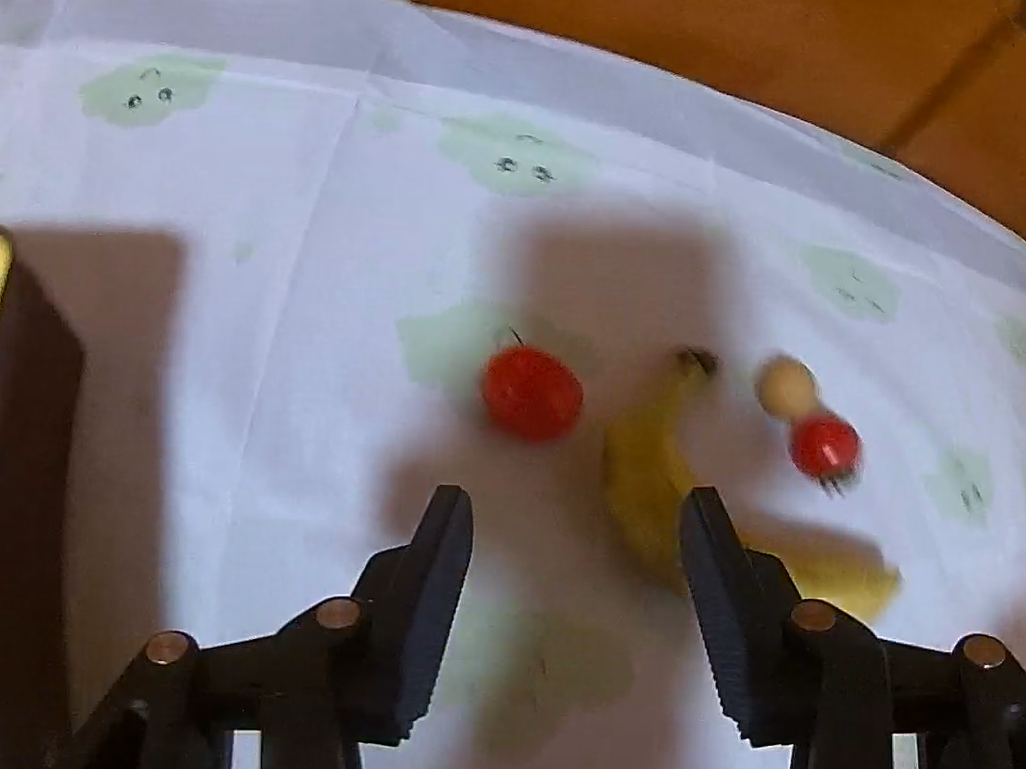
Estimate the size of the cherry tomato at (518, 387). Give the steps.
Real span ≈ 3.1 cm
Endpoints: (484, 370), (578, 417)
Span in pixels = √((578 - 484)² + (417 - 370)²) = 105 px
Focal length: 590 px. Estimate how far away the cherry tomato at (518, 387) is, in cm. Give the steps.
Depth = focal length · real span / span in pixels = 590 · 3.1 / 105 = 17.4 cm
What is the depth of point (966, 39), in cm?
27.6
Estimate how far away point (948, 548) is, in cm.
22.9
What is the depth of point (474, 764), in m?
0.132
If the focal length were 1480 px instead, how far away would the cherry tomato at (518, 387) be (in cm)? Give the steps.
Depth = focal length · real span / span in pixels = 1480 · 3.1 / 105 = 43.7 cm
